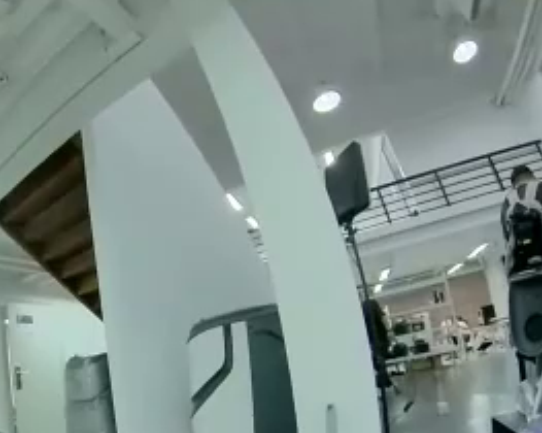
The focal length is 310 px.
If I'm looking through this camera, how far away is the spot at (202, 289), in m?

2.261 meters.

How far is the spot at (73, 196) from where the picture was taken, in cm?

218.8 centimeters.

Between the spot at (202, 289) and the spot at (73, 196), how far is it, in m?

1.283 meters.

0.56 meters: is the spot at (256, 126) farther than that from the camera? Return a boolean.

True

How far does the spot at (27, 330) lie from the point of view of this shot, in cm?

291.9 centimeters.

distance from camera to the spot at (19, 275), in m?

3.186 meters.

